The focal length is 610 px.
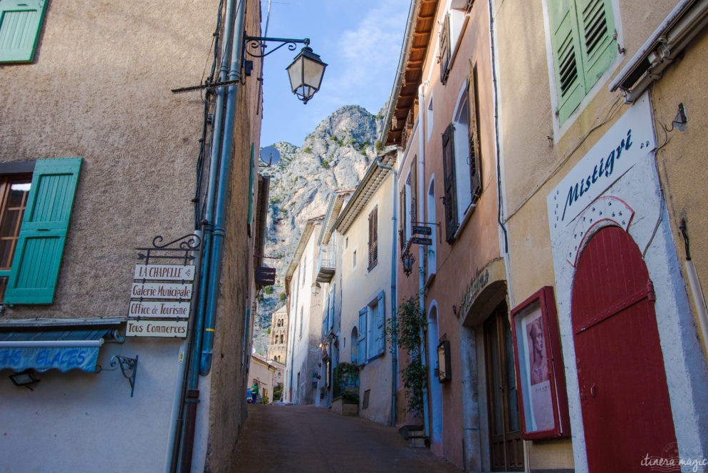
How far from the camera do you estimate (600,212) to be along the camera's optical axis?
4.53 m

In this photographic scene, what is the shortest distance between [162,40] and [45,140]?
184cm

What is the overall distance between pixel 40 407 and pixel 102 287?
1273 millimetres

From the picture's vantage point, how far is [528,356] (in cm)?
594

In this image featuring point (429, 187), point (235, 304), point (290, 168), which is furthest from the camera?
point (290, 168)

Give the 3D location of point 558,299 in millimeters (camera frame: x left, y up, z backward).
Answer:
(-1786, -548, -5346)

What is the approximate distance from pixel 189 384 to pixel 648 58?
470 cm

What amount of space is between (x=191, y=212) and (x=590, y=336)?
4.16 metres

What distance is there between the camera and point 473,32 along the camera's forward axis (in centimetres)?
870

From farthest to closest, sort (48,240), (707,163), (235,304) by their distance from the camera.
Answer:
1. (235,304)
2. (48,240)
3. (707,163)

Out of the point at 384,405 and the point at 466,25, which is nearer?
the point at 466,25

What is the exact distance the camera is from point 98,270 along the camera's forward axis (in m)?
6.41

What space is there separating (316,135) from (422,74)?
207 ft

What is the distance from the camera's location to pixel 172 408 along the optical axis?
586cm

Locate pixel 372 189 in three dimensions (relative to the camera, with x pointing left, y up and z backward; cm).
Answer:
(-56, 145, -1884)

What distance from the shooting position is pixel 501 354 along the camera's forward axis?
743 cm

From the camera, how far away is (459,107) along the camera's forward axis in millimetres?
9186

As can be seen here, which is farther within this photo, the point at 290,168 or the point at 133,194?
the point at 290,168

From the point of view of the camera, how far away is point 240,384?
982cm

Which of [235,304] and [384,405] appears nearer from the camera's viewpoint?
[235,304]

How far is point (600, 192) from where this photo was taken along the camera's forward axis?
4541 millimetres

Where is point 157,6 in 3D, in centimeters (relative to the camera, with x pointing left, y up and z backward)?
(248, 291, -772)

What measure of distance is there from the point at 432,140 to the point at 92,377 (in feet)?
25.0
